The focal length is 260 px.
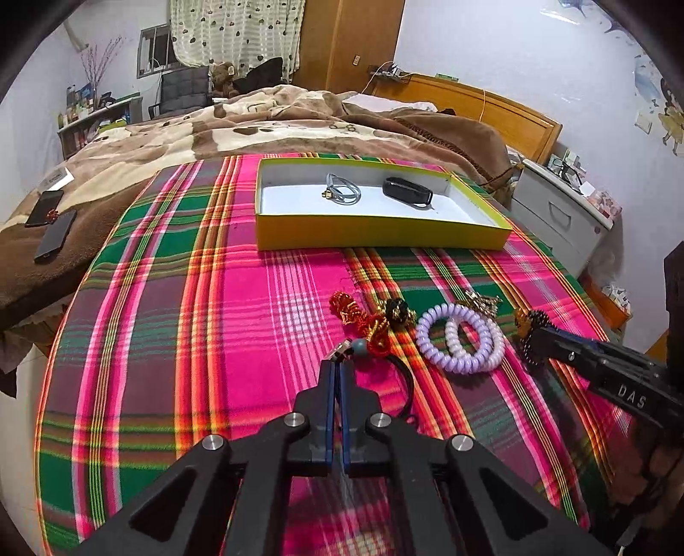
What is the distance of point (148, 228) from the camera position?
0.210 metres

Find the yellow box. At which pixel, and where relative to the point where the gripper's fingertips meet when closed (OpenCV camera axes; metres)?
(376, 234), offset (0.033, -0.091, 0.090)

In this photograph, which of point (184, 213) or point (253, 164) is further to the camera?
point (253, 164)

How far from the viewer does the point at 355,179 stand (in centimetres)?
32.5

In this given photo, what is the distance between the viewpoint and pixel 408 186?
1.068ft

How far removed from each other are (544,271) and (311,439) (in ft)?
1.158

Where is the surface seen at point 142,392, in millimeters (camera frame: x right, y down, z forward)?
(-112, 53, 112)

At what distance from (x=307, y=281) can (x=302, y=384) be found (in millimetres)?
80

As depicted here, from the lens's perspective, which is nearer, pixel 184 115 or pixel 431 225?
pixel 431 225

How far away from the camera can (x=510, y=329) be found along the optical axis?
0.621 ft

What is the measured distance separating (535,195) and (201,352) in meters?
1.049

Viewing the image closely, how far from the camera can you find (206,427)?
110 mm

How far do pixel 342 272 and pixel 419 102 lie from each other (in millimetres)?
1725

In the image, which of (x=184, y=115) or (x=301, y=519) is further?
(x=184, y=115)

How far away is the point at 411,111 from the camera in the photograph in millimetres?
945

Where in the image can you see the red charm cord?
(362, 330)

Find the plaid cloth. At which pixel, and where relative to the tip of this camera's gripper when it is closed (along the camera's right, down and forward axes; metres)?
(179, 308), offset (-0.109, -0.029, 0.026)

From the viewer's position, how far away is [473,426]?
5.07 inches

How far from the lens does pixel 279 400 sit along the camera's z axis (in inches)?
5.06

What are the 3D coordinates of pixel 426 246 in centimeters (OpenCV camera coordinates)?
(8.6, -5.1, 24.6)
